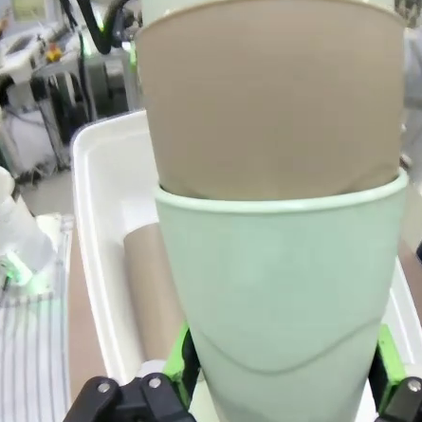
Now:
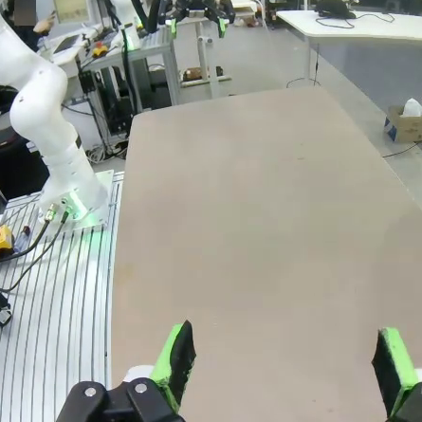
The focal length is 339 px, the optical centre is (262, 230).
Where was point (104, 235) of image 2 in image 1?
[54, 305]
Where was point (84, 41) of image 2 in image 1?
[39, 42]
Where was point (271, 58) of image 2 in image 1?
hidden
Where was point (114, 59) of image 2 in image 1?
[68, 65]
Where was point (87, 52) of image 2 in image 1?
[41, 54]
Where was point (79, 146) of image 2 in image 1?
[16, 198]
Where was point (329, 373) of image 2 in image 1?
out of view
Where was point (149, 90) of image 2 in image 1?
[106, 96]
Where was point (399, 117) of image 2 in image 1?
hidden
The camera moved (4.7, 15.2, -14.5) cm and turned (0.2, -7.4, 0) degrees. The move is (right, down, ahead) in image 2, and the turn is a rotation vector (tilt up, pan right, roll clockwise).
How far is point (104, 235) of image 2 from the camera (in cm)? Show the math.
Same point in image 1: (54, 305)
Lens distortion: too large to triangulate
Depth by eye ≈ 81.9 cm
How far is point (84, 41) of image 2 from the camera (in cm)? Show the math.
Same point in image 1: (39, 42)
Lens distortion: too large to triangulate
Depth by eye ≈ 208.4 cm
